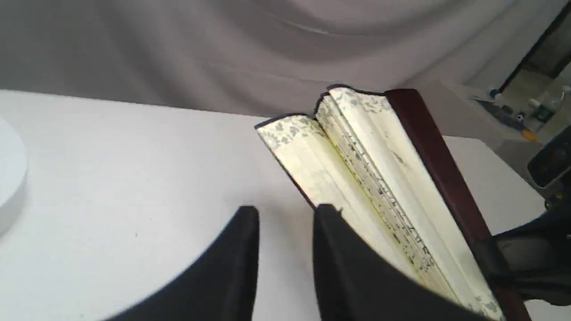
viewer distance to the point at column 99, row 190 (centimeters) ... 32
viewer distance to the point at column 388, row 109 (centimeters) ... 27
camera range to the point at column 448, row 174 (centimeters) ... 26
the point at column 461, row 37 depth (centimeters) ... 191
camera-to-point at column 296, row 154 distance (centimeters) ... 26
